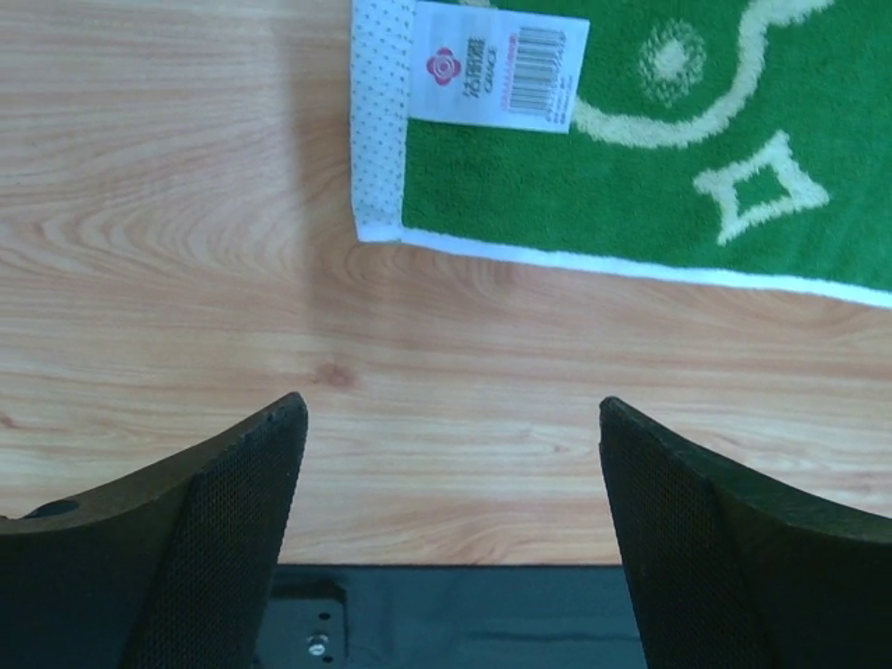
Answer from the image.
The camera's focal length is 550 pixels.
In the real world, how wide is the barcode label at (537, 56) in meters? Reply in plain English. From the image, the width of the barcode label at (537, 56) is estimated at 0.014 m.
